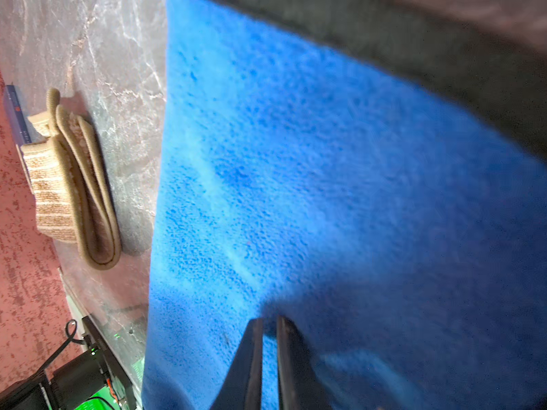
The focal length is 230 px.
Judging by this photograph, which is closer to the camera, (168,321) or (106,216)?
(168,321)

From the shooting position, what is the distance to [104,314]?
0.336 m

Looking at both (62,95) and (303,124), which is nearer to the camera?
(303,124)

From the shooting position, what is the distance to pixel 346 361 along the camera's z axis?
8.2cm

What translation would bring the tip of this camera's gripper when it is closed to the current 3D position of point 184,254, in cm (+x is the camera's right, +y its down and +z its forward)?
(-4.4, -2.6, 2.1)

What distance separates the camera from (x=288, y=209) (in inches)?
3.07

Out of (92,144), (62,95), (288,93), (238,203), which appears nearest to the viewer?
(288,93)

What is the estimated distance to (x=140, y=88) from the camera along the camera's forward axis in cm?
12.7

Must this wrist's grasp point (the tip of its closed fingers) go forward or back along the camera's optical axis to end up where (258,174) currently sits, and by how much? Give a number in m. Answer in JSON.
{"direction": "back", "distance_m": 0.018}

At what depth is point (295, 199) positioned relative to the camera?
75mm

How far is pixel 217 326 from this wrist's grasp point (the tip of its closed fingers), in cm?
3.7

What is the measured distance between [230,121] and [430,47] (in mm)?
54

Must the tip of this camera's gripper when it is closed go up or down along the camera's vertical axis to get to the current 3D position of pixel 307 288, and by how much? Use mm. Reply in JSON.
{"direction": "up", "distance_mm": 22}

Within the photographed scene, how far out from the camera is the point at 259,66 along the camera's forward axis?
64 mm

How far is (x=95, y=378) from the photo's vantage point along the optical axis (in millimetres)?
364

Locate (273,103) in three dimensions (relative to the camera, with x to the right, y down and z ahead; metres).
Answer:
(0.000, -0.027, 0.066)

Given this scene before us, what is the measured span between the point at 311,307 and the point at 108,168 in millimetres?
192

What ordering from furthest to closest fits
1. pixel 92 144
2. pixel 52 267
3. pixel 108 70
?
pixel 52 267, pixel 92 144, pixel 108 70

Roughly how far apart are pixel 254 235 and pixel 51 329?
2.660 feet

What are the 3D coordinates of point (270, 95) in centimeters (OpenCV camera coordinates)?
(-0.1, -2.9, 6.5)

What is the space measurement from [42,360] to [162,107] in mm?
831

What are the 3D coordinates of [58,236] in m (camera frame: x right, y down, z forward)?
(-0.225, 0.031, 0.234)

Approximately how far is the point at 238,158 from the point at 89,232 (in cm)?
19.6

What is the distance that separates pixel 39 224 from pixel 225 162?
11.29 inches

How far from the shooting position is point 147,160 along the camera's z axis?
142 mm

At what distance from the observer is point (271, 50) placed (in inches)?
2.44

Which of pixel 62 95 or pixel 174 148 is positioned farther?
pixel 62 95
